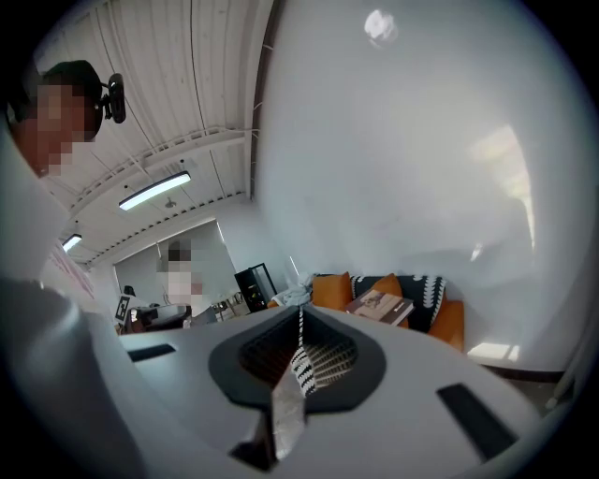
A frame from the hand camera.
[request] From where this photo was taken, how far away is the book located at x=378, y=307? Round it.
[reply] Close to 44 cm.
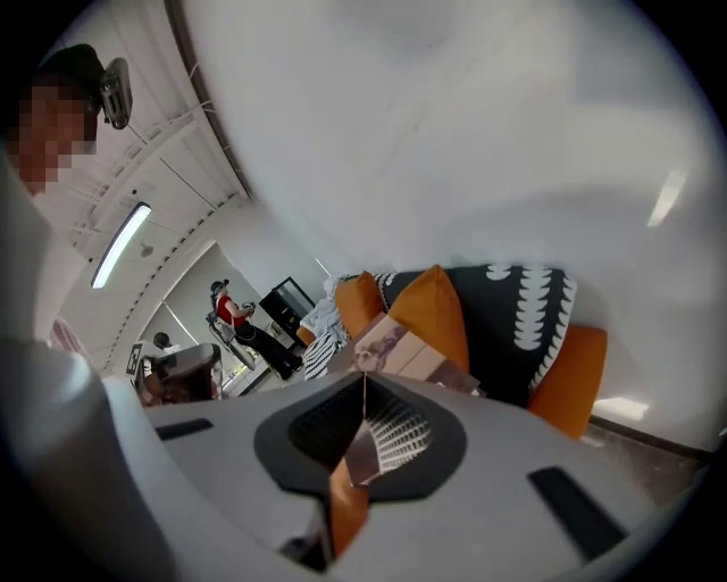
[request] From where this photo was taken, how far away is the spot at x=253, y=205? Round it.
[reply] Close to 254 cm.
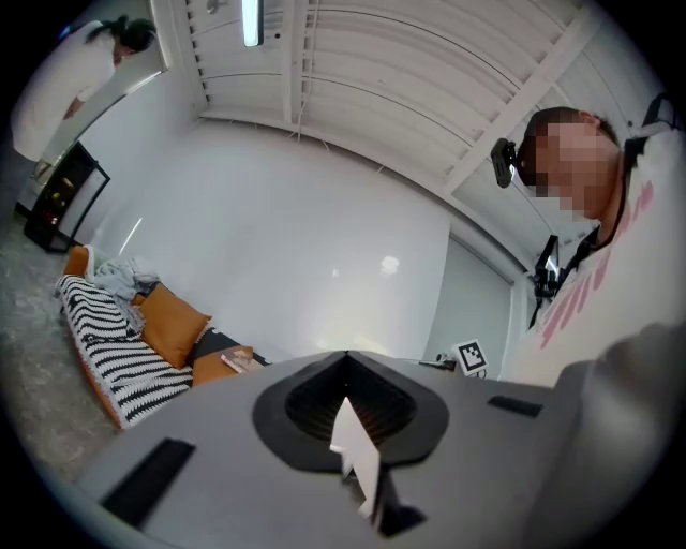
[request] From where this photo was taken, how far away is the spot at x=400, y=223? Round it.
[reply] Close to 138 cm.
